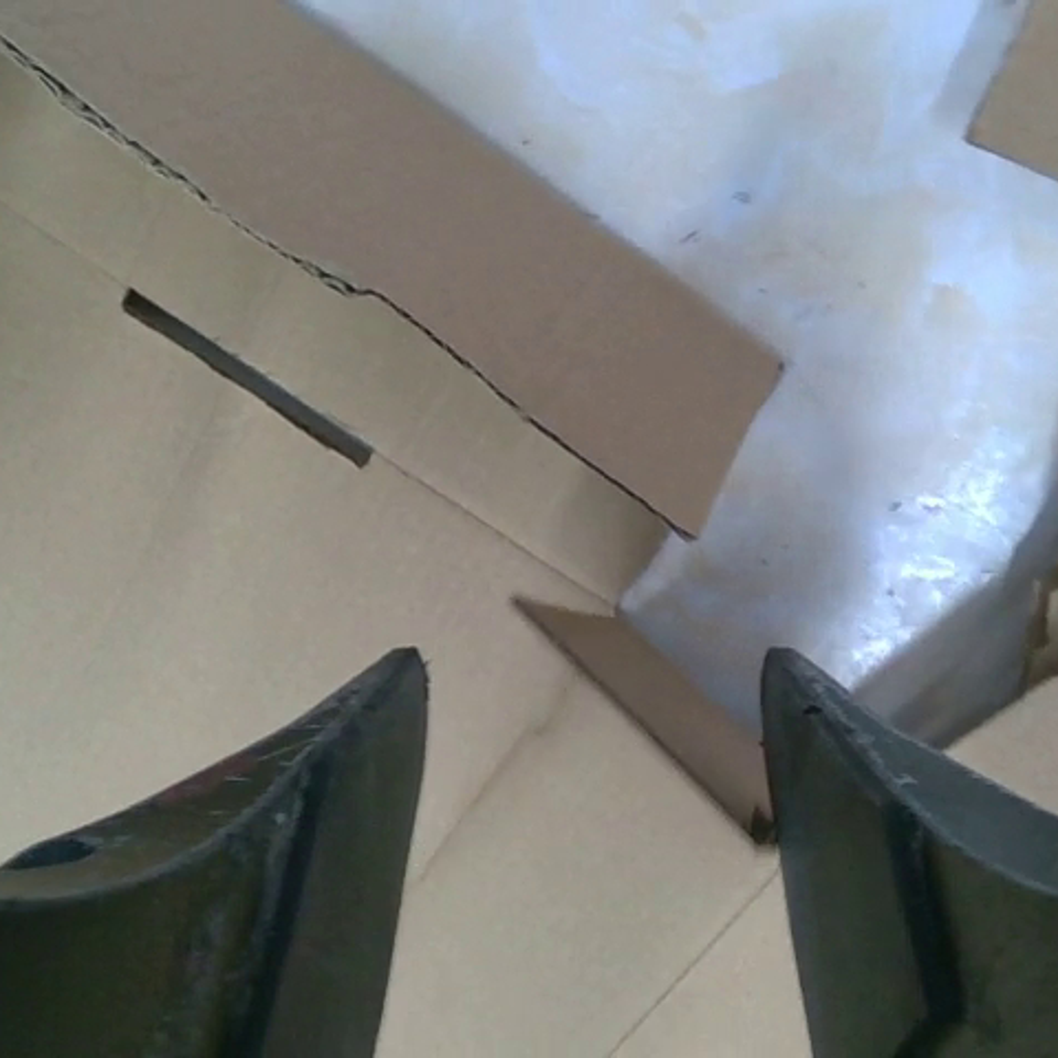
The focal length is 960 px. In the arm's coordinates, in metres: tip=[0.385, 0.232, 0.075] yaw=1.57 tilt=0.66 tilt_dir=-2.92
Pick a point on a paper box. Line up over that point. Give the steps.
Paper box: at (84, 530)
Going straight down, the gripper lands at: (644, 574)
Gap right in the image ≈ -0.133 m
Gap up in the image ≈ 0.003 m
Image right, in the arm's axes = (cos(yaw), sin(yaw)) = (cos(1.57), sin(1.57)) = (0.001, 1.000)
Image up, in the arm's axes = (-sin(yaw), cos(yaw)) = (-1.000, 0.001)
Move = gap right × image right + gap up × image up = -0.133 × (0.001, 1.000) + 0.003 × (-1.000, 0.001) = (-0.003, -0.133) m
Goal = tip + move = (0.385, 0.232) + (-0.003, -0.133) = (0.382, 0.099) m
Length of the move = √((-0.003)² + (-0.133)²) = 0.133 m
Lined up before moving (within 0.02 m)? 0.133 ≥ 0.02, so no
